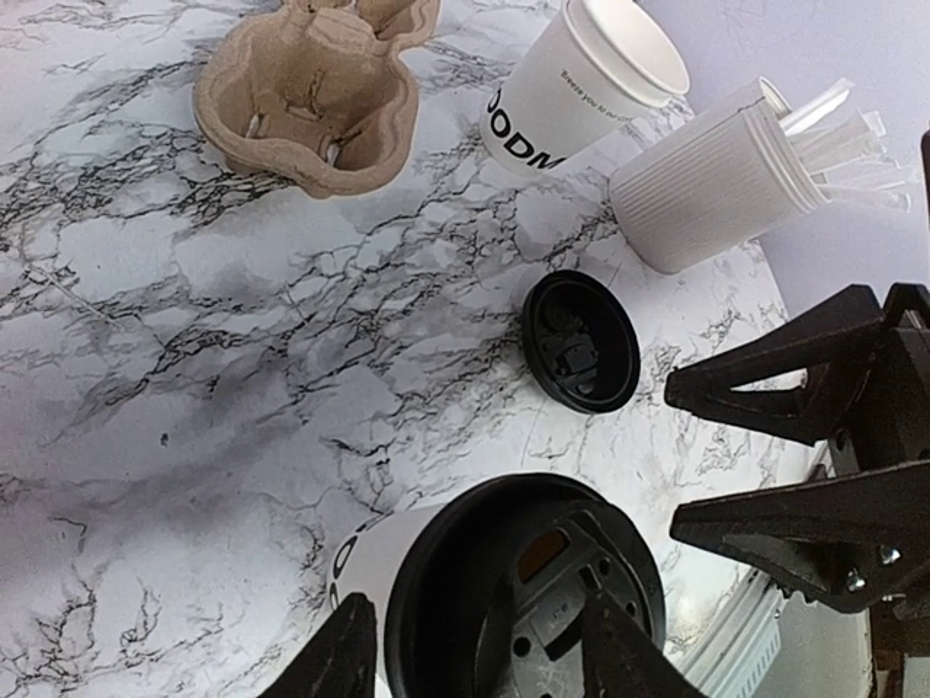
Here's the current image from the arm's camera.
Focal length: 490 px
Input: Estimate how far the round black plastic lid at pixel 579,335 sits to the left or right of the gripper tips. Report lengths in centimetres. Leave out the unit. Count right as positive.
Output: +6.6
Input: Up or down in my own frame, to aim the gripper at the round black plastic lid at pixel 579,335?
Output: down
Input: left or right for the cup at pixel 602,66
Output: right
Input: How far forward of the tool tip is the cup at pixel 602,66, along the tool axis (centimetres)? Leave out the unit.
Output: 20.3
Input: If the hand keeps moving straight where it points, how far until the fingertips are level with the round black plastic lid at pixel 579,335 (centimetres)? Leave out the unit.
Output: 22.6
